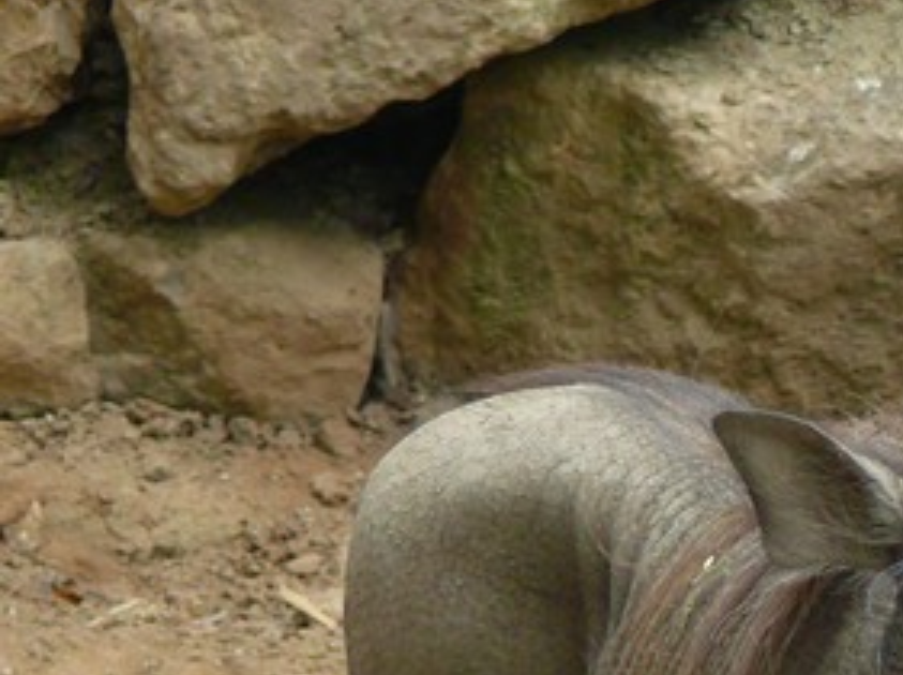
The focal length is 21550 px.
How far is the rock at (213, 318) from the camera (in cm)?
1473.8
